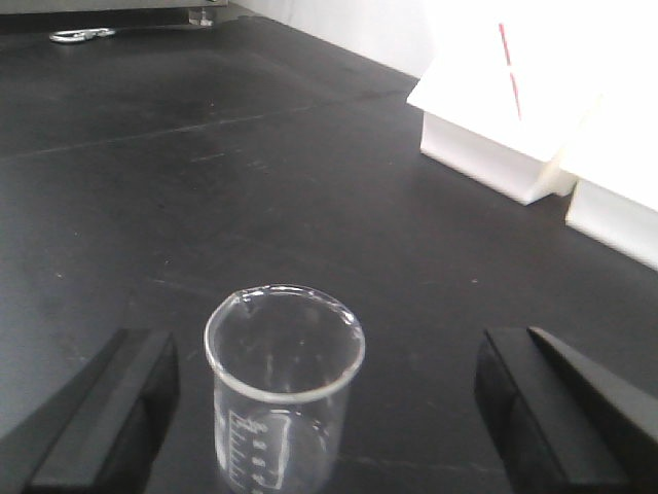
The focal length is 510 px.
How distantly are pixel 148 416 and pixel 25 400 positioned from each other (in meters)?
0.188

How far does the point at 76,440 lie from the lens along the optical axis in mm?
73

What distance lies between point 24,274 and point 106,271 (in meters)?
0.046

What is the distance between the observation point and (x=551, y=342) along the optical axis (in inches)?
3.91

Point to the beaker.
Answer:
[285, 383]

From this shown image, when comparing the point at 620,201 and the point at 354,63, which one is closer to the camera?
the point at 620,201

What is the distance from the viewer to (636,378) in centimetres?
29.5

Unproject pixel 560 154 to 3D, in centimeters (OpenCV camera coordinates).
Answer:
(18.9, -6.1, 41.6)

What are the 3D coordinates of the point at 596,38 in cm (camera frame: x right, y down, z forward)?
(31.3, -22.3, 59.6)

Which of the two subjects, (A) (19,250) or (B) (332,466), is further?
(A) (19,250)

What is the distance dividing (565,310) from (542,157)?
5.14 inches

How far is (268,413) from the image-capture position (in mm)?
167

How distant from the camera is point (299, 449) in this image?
18.2 centimetres

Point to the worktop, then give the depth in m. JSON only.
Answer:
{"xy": [206, 154], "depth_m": 0.474}

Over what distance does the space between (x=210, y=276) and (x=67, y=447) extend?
0.851 ft

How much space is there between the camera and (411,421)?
0.847 ft

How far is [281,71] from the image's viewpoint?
718mm

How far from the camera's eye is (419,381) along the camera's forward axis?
0.277 metres

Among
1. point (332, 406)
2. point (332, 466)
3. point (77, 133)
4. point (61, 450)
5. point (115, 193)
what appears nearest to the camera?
point (61, 450)
